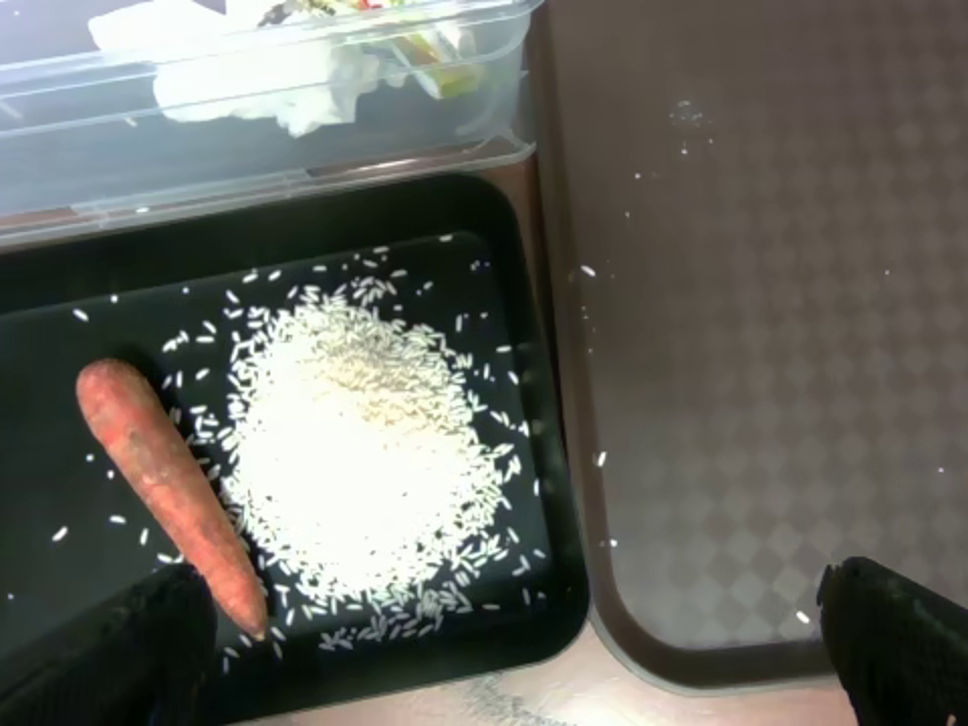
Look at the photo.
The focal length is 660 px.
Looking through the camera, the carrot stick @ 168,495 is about 250 mm away.
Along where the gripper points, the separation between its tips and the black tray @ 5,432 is 164 mm.
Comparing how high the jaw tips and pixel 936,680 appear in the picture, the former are higher.
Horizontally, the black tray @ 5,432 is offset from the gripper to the left.
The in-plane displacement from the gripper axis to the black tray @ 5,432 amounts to 216 mm to the left and 75 mm down.
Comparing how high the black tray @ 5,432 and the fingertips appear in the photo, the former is higher.
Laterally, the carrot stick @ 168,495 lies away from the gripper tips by 132 mm to the left.
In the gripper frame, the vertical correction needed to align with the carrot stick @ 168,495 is 83 mm down.
